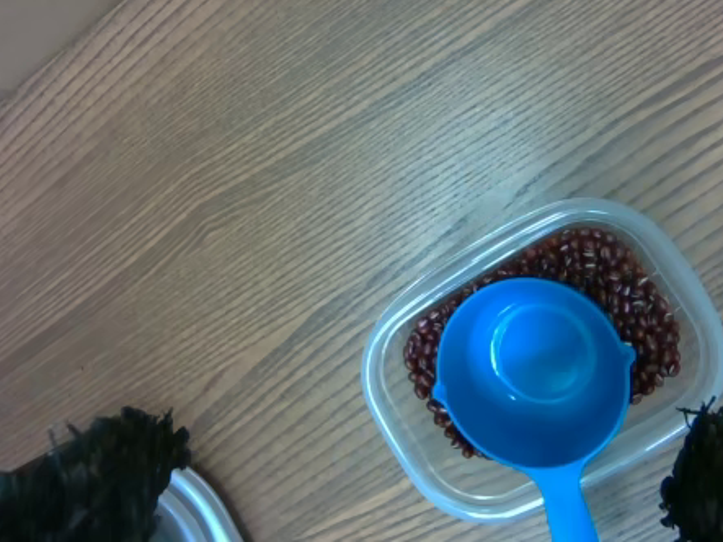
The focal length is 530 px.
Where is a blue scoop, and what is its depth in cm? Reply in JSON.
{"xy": [534, 355], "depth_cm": 27.2}
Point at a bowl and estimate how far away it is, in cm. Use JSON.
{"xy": [479, 490], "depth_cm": 25.9}
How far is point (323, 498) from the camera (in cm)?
34.0
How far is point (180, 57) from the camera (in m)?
0.354
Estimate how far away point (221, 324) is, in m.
0.352
